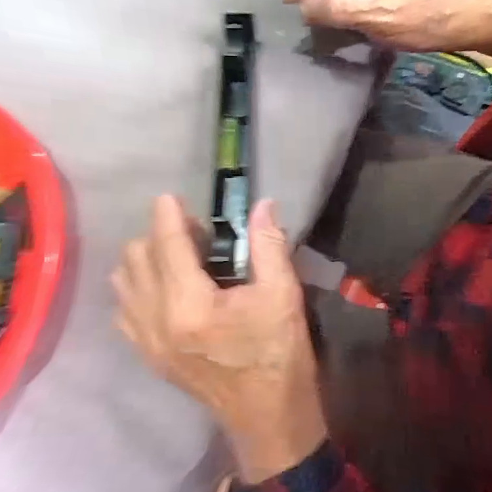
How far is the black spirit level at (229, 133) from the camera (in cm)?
29.2
